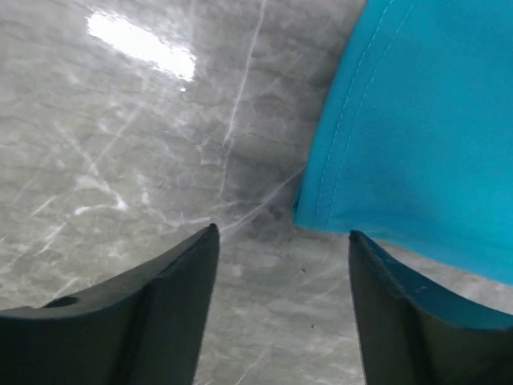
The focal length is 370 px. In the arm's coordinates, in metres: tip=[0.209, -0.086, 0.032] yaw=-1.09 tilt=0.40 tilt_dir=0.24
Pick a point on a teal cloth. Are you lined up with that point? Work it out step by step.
Teal cloth: at (457, 147)
Where the gripper would land: (279, 204)
Offset right in the image: about 0.077 m
Offset up in the image: about 0.029 m
Image right, in the arm's axes = (cos(yaw), sin(yaw)) = (cos(-1.09), sin(-1.09)) = (0.462, -0.887)
Image up, in the arm's axes = (-sin(yaw), cos(yaw)) = (0.887, 0.462)
Move = offset right * image right + offset up * image up = 0.077 * (0.462, -0.887) + 0.029 * (0.887, 0.462) = (0.061, -0.055) m
Goal = tip + move = (0.209, -0.086) + (0.061, -0.055) = (0.270, -0.141) m
Length of the move = sqrt(0.061^2 + (-0.055)^2) = 0.082 m
Lined up (within 0.02 m)? 0.082 >= 0.02, so no
